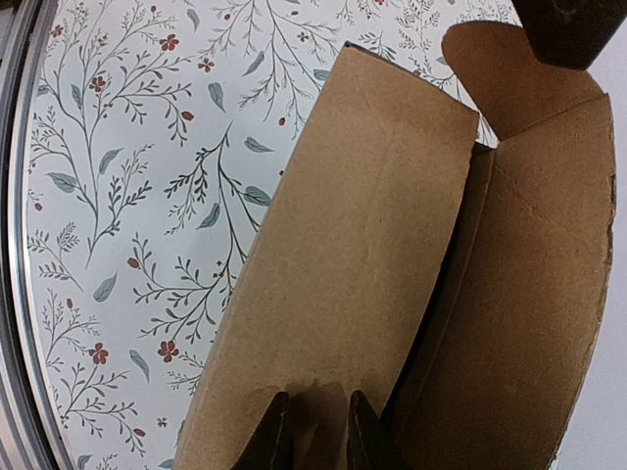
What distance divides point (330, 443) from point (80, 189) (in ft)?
0.871

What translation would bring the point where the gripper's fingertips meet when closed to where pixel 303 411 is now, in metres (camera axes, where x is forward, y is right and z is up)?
(0.003, -0.005, -0.004)

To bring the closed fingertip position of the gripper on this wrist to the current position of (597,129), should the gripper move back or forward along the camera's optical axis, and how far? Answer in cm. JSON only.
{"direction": "back", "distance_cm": 2.1}

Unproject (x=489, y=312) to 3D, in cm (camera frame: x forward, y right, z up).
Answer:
(10.0, 5.9, -2.7)

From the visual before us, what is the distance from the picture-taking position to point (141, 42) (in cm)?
25.1

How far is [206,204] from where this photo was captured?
266mm

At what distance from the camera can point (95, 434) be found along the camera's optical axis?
219mm

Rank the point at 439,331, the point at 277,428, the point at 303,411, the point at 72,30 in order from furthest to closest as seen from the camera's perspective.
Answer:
the point at 72,30 → the point at 439,331 → the point at 303,411 → the point at 277,428

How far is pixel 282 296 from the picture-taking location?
0.320ft

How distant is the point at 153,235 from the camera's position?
251 millimetres

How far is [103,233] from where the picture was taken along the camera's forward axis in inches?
9.34

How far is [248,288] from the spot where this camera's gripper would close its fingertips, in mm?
42

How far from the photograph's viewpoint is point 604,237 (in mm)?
64

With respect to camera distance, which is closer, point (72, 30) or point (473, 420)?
point (473, 420)

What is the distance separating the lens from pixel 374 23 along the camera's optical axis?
0.330 meters

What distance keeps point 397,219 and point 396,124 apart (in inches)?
1.33

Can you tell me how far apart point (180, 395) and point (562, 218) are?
0.951ft

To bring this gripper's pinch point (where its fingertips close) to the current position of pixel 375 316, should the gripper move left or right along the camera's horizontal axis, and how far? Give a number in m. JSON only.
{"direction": "right", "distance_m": 0.019}

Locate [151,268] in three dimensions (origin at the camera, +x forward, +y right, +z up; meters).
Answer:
(0.249, -0.133, -0.029)

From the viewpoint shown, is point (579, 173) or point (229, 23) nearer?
point (579, 173)

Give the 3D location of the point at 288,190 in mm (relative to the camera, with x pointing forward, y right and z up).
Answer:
(102, -8, 13)

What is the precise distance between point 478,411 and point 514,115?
0.106 metres

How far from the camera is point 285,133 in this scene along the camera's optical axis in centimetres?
29.0

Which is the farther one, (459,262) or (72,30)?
(72,30)

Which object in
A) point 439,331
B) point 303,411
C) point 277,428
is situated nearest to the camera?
point 277,428

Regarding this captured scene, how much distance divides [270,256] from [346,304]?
2.8 centimetres

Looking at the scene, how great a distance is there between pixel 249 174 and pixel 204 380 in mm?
210
